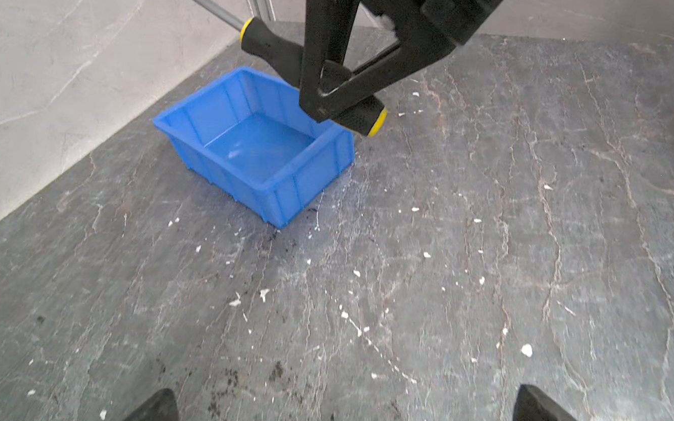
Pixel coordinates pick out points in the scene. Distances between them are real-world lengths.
**Please estimate how far point (190, 266) lies from point (306, 203). Tell me briefly.**
Estimated: 12.5 cm.

**please estimate depth for point (360, 272)
Answer in a sentence.**
It's about 29.1 cm away.

**Say the depth of point (47, 199). Answer in a sentence.**
It's roughly 43.9 cm from the lens.

**Where along the depth axis is point (306, 203), counting from the camera? Tell me briefly.**
Close to 34.8 cm.

**Range to point (492, 159)? Tell me briefly.**
Roughly 35.9 cm from the viewpoint.

**depth from camera for point (74, 366)
Answer in a sentence.**
The depth is 27.4 cm.

**How far off is point (190, 266) from whoever took this picture? Tell me briefly.**
32.5 cm.

**is point (608, 78) further away than 90 cm from cam
True or false?**
False.

